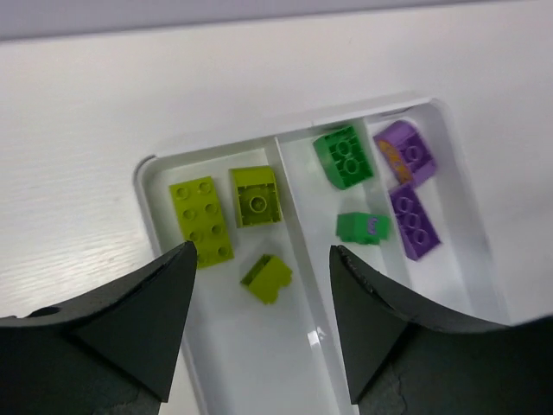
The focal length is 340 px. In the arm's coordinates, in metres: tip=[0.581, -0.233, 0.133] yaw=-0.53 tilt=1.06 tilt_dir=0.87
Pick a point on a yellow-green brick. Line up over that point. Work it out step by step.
Yellow-green brick: at (202, 225)
Spot straight below the gripper: (228, 254)
Offset right in the image: about -0.019 m
Offset up in the image: about 0.020 m
Image right, in the arm's axes = (cos(yaw), sin(yaw)) = (cos(-0.53), sin(-0.53)) = (0.863, -0.506)
Image up, in the arm's axes = (-sin(yaw), cos(yaw)) = (0.506, 0.863)
Move = offset right * image right + offset up * image up = -0.019 * (0.863, -0.506) + 0.020 * (0.506, 0.863) = (-0.006, 0.027) m
Target = tip + move = (0.581, -0.233) + (-0.006, 0.027) = (0.575, -0.206) m
Length of the move = sqrt((-0.006)^2 + 0.027^2) = 0.028 m
Lined up before moving (within 0.02 m)? 0.028 >= 0.02, so no
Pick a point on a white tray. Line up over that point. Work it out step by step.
White tray: at (260, 359)
Spot straight below the gripper: (228, 254)
Offset right in the image: about 0.031 m
Offset up in the image: about -0.081 m
Image right, in the arm's axes = (cos(yaw), sin(yaw)) = (cos(-0.53), sin(-0.53)) = (0.863, -0.506)
Image up, in the arm's axes = (-sin(yaw), cos(yaw)) = (0.506, 0.863)
Move = offset right * image right + offset up * image up = 0.031 * (0.863, -0.506) + (-0.081) * (0.506, 0.863) = (-0.014, -0.086) m
Target = tip + move = (0.581, -0.233) + (-0.014, -0.086) = (0.567, -0.319) m
Length of the move = sqrt((-0.014)^2 + (-0.086)^2) = 0.087 m
Lined up before moving (within 0.02 m)? 0.087 >= 0.02, so no
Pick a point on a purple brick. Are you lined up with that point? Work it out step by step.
Purple brick: at (419, 237)
Spot straight below the gripper: (228, 254)
Offset right in the image: about 0.167 m
Offset up in the image: about 0.017 m
Image right, in the arm's axes = (cos(yaw), sin(yaw)) = (cos(-0.53), sin(-0.53)) = (0.863, -0.506)
Image up, in the arm's axes = (-sin(yaw), cos(yaw)) = (0.506, 0.863)
Move = offset right * image right + offset up * image up = 0.167 * (0.863, -0.506) + 0.017 * (0.506, 0.863) = (0.153, -0.070) m
Target = tip + move = (0.581, -0.233) + (0.153, -0.070) = (0.734, -0.303) m
Length of the move = sqrt(0.153^2 + (-0.070)^2) = 0.168 m
Lined up (within 0.02 m)? 0.168 >= 0.02, so no
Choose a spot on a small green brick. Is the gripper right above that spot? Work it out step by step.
Small green brick: at (359, 228)
Spot straight below the gripper: (228, 254)
Offset right in the image: about 0.101 m
Offset up in the image: about 0.021 m
Image right, in the arm's axes = (cos(yaw), sin(yaw)) = (cos(-0.53), sin(-0.53)) = (0.863, -0.506)
Image up, in the arm's axes = (-sin(yaw), cos(yaw)) = (0.506, 0.863)
Move = offset right * image right + offset up * image up = 0.101 * (0.863, -0.506) + 0.021 * (0.506, 0.863) = (0.098, -0.033) m
Target = tip + move = (0.581, -0.233) + (0.098, -0.033) = (0.679, -0.266) m
Length of the move = sqrt(0.098^2 + (-0.033)^2) = 0.103 m
Lined up (within 0.02 m)? 0.103 >= 0.02, so no
